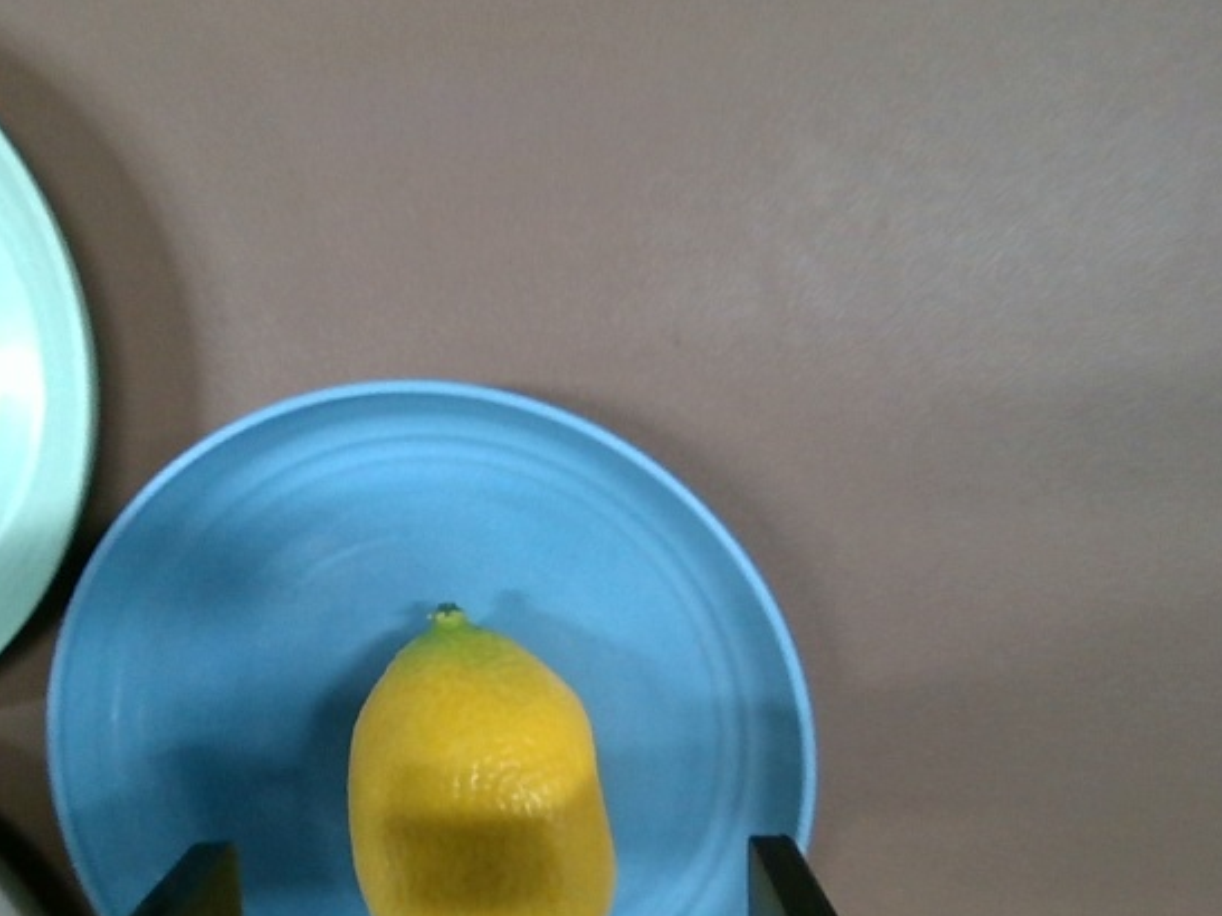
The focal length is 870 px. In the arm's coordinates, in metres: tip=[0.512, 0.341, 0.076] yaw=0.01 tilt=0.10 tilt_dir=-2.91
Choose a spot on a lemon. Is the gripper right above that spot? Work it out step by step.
Lemon: at (481, 805)
Going straight down, the gripper lands at: (504, 821)
Gap right in the image ≈ -0.005 m
Gap up in the image ≈ 0.003 m
Image right, in the arm's axes = (cos(yaw), sin(yaw)) = (cos(0.01), sin(0.01)) = (1.000, 0.010)
Image up, in the arm's axes = (-sin(yaw), cos(yaw)) = (-0.010, 1.000)
Move = gap right × image right + gap up × image up = -0.005 × (1.000, 0.010) + 0.003 × (-0.010, 1.000) = (-0.005, 0.003) m
Target = tip + move = (0.512, 0.341) + (-0.005, 0.003) = (0.507, 0.344) m
Length of the move = √((-0.005)² + 0.003²) = 0.006 m
Lined up (within 0.02 m)? 0.006 < 0.02, so yes
